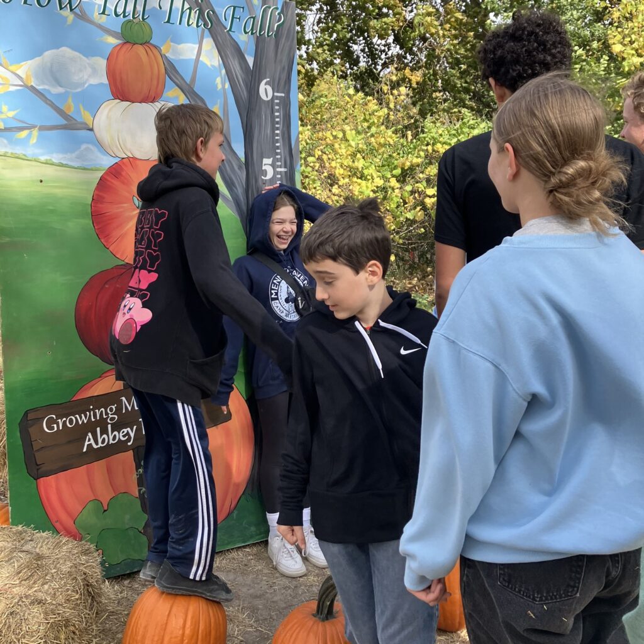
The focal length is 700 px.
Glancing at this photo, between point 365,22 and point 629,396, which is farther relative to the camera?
point 365,22

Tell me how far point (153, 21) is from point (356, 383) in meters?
2.28

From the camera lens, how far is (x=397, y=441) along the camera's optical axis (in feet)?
6.35

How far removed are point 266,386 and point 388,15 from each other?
427 inches

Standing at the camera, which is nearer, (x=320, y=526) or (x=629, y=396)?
(x=629, y=396)

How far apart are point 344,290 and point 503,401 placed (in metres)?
0.79

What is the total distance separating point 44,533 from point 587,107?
2.62 metres

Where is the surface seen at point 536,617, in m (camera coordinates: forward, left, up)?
(1.29, -0.40, -0.54)

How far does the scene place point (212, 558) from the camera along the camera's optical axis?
8.95ft

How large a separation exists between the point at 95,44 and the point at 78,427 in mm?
1743

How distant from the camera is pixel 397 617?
193 cm

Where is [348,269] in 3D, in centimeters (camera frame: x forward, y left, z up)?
(196, -7, 15)

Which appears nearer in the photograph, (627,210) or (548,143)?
(548,143)

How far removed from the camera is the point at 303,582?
3.53 meters

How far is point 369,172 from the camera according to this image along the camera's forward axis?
29.7ft

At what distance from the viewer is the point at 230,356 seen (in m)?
3.57

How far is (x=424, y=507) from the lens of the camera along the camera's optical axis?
136cm

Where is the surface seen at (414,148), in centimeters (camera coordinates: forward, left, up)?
(977, -129, 242)

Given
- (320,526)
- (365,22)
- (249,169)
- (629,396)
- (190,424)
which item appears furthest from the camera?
(365,22)

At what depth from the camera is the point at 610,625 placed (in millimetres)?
1477

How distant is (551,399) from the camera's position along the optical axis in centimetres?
125

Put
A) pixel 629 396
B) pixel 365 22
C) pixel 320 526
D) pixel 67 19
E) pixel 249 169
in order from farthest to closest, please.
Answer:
pixel 365 22, pixel 249 169, pixel 67 19, pixel 320 526, pixel 629 396

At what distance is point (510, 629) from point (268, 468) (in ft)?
8.21
